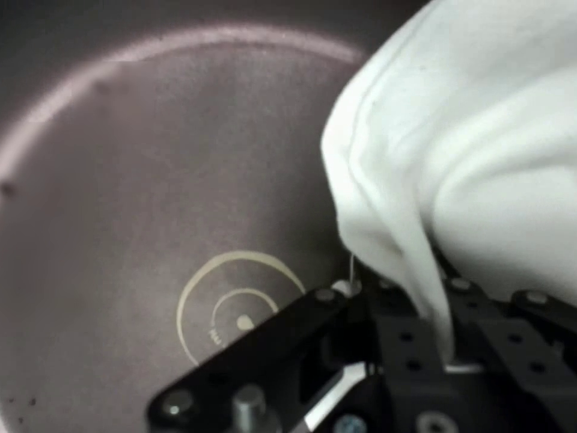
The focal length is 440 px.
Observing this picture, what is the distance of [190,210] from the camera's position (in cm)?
18.0

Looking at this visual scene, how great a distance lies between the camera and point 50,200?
0.184 metres

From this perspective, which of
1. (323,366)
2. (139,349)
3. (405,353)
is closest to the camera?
(405,353)

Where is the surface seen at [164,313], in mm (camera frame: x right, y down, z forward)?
(-51, 40, 187)

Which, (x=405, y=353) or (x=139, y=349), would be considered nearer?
(x=405, y=353)

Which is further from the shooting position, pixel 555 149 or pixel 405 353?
pixel 555 149

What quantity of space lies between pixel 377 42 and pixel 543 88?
2.38 inches

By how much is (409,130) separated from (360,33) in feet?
0.152

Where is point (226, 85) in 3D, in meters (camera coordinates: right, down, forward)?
(-0.024, -0.051, 0.172)

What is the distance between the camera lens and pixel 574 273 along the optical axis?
0.139 m

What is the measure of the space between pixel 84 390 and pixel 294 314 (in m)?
0.130

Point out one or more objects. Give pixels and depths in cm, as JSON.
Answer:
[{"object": "white cloth", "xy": [506, 108], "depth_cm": 14.0}, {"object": "pan floor", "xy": [158, 180], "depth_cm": 18.0}]

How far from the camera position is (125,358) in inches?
7.52

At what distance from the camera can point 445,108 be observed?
5.60 inches

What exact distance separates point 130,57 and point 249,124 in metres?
0.052

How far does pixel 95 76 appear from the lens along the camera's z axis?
0.576ft

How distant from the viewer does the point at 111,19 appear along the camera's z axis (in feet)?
0.564

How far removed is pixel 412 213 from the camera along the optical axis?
13.8 cm
